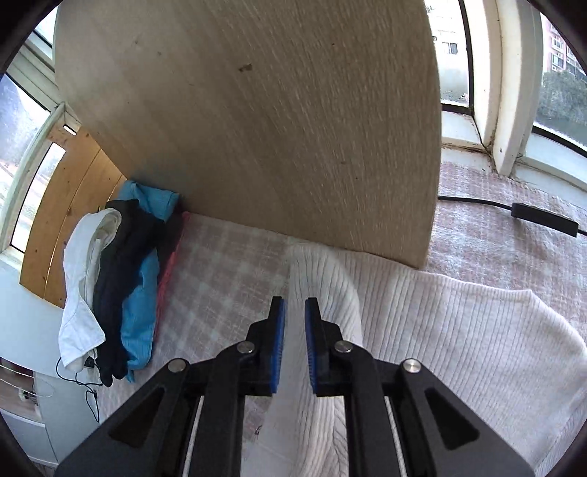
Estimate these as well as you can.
Find the depth of point (x=412, y=364). Use millimeters. A rough figure will do. 63 millimetres, roughly.
Find the depth of point (x=159, y=312). Use millimeters. A rough figure will do. 269 millimetres, roughly.
Find the depth of point (x=293, y=305). Use millimeters. A rough figure will do. 174 millimetres, roughly.
Find the depth of point (x=357, y=426). Use millimeters. A rough figure will do. 43 millimetres, roughly.
Find the depth of point (x=285, y=144). Use millimeters. A rough figure will do. 111 millimetres, roughly.
